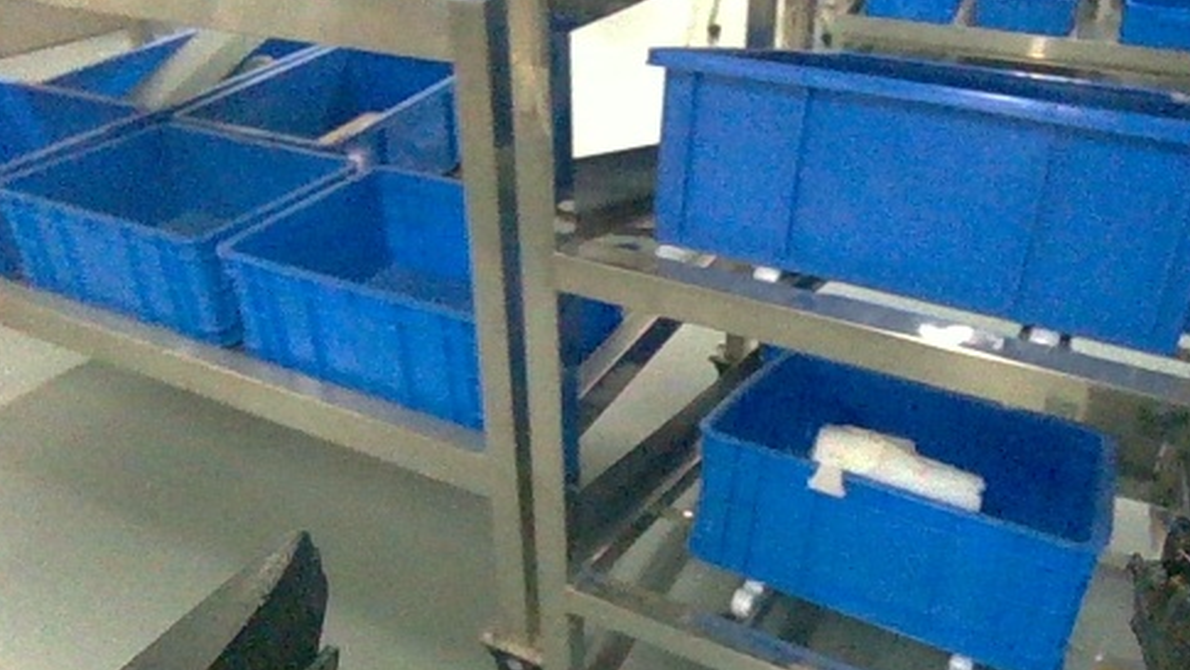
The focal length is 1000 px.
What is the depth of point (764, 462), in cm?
105.8
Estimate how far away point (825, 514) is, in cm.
104.6
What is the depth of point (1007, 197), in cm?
74.9
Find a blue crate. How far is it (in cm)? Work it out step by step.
Location: (985, 585)
Endpoints: (705, 430), (1094, 567)
Span in the image = sqrt((1094 - 705)^2 + (567 - 430)^2) = 412 px
Real span: about 40.8 cm
Distance = focal length * real span / span in the image = 1000 * 40.8 / 412 = 99.0 cm
